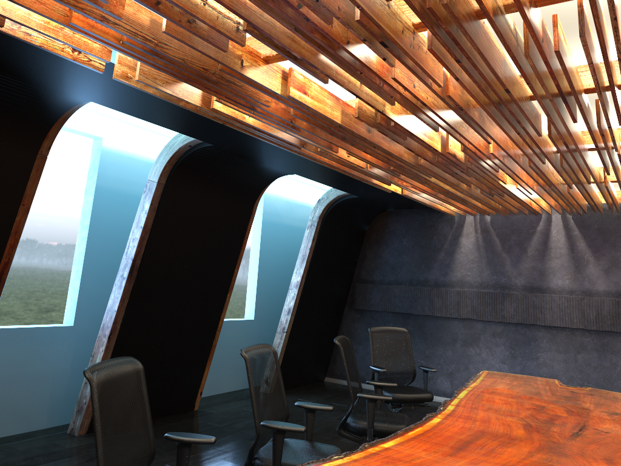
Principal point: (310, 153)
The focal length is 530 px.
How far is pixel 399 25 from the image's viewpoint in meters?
2.75

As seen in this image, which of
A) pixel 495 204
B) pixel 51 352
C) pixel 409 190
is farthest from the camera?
pixel 495 204

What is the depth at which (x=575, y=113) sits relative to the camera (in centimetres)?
374

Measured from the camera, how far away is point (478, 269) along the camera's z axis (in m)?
8.55

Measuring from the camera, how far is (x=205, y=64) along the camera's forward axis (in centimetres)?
331

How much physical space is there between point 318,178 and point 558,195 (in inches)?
117

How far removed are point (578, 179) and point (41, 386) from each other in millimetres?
6115

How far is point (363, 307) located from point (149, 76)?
23.0 feet

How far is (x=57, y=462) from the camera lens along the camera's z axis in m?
4.75

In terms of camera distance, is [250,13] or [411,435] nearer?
[250,13]

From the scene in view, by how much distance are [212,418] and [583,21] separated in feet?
20.1

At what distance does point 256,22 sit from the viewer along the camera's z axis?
8.66ft

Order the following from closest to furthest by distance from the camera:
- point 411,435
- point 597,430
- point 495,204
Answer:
point 411,435, point 597,430, point 495,204

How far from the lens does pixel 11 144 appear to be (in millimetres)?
4435

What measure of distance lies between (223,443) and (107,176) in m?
3.35

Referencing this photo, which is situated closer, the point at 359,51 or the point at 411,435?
the point at 359,51

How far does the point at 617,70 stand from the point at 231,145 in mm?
3520

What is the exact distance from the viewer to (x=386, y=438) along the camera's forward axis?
10.4 ft

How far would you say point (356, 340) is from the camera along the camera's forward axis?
9.39 meters

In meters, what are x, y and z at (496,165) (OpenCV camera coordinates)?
(1.82, 0.13, 5.22)

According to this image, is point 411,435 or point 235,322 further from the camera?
point 235,322

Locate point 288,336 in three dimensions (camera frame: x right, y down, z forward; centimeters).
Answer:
(-34, 288, 836)

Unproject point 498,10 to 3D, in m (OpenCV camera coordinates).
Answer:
(0.90, -0.68, 2.55)
